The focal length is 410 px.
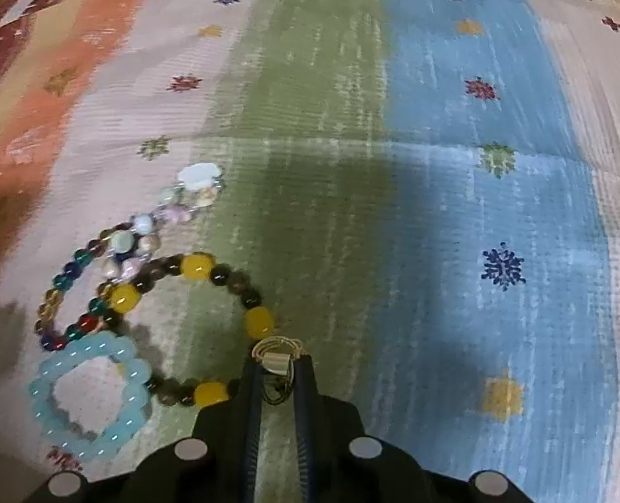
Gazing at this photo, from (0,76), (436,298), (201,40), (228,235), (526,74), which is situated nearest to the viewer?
(436,298)

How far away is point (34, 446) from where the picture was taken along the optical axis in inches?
6.08

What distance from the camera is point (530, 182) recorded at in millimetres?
189

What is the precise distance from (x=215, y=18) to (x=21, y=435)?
0.321 metres

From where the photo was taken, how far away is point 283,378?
0.125 m

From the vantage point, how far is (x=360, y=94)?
0.227 meters

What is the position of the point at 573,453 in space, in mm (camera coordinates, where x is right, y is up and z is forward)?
(115, -83, 131)

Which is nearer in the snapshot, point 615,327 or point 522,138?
point 615,327

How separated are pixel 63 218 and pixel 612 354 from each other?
0.306 metres

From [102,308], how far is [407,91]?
8.18 inches

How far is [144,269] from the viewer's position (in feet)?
0.618

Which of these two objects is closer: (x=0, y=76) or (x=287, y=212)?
(x=287, y=212)

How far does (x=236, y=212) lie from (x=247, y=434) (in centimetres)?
13.4

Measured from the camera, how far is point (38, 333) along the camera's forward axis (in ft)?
0.597

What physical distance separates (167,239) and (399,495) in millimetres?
170

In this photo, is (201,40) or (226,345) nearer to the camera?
(226,345)

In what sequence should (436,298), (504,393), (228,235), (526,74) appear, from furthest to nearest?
(526,74) > (228,235) > (436,298) > (504,393)

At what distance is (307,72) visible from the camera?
9.49 inches

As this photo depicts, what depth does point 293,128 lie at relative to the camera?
0.723 ft

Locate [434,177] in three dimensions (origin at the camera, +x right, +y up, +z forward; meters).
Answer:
(0.063, 0.038, 0.197)

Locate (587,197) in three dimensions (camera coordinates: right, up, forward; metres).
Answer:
(0.149, 0.031, 0.180)

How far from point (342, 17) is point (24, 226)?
26.5cm

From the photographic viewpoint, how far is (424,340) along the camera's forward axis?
0.164m
